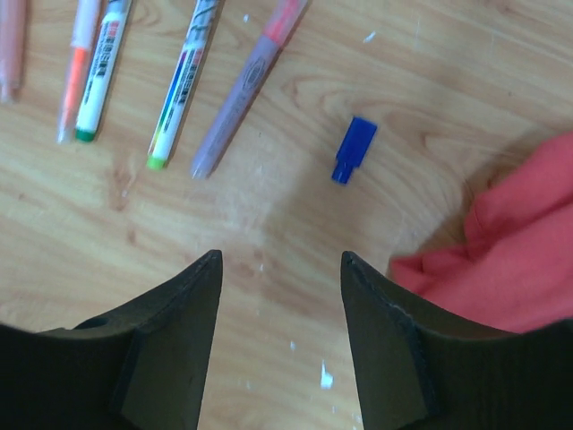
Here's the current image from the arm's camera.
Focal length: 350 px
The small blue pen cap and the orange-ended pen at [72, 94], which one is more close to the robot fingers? The small blue pen cap
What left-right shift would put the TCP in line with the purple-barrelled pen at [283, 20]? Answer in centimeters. 0.6 centimeters right
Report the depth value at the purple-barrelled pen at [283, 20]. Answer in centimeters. 17.0 centimeters
